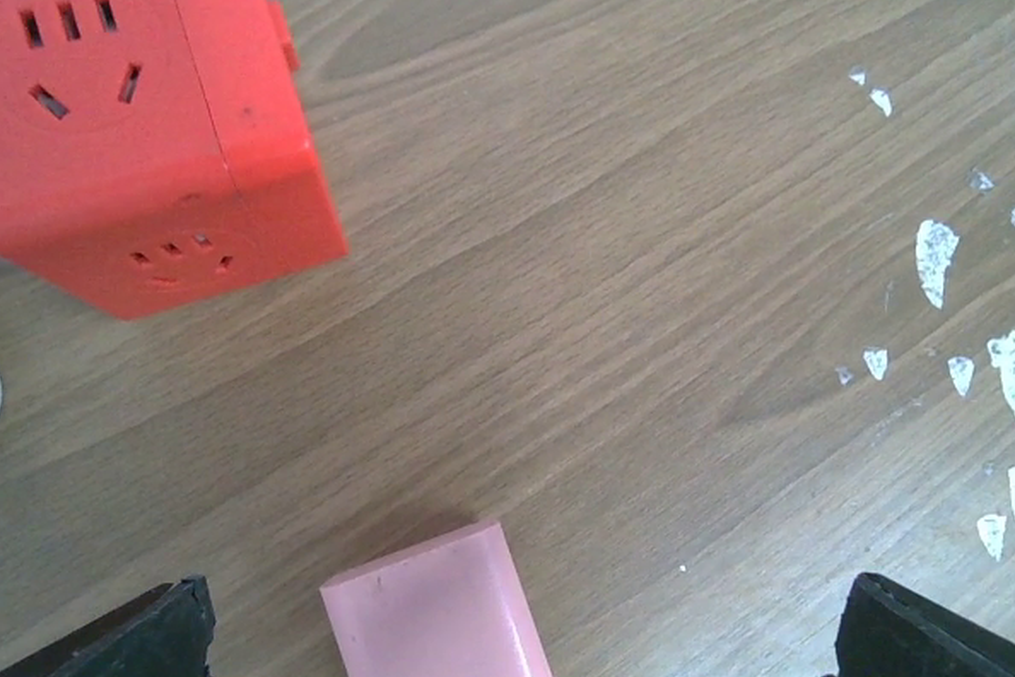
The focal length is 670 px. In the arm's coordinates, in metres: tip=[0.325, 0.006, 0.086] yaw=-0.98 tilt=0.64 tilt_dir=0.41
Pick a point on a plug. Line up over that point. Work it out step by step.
Plug: at (434, 626)
Going straight down, the gripper lands at: (492, 582)
Error right in the image: about -0.013 m
Error up in the image: about -0.010 m
Image right, in the arm's axes = (cos(yaw), sin(yaw)) = (cos(-0.98), sin(-0.98)) = (0.557, -0.830)
Image up, in the arm's axes = (-sin(yaw), cos(yaw)) = (0.830, 0.557)
Move = error right * image right + error up * image up = -0.013 * (0.557, -0.830) + (-0.010) * (0.830, 0.557) = (-0.016, 0.005) m
Target = tip + move = (0.325, 0.006) + (-0.016, 0.005) = (0.309, 0.011) m
Distance to move = sqrt((-0.016)^2 + 0.005^2) = 0.017 m
Already lined up (within 0.02 m)? 0.017 < 0.02, so yes
